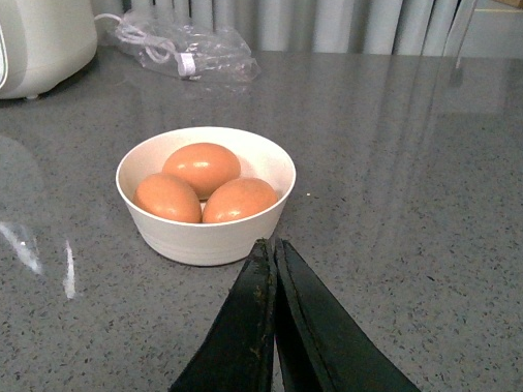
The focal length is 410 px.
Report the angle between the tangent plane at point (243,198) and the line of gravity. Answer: roughly 79°
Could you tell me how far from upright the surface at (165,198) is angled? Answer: roughly 76°
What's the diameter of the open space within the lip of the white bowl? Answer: roughly 0.111 m
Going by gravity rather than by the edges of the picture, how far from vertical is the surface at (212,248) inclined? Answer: roughly 16°
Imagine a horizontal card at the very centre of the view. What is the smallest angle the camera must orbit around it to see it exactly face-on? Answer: roughly 54°
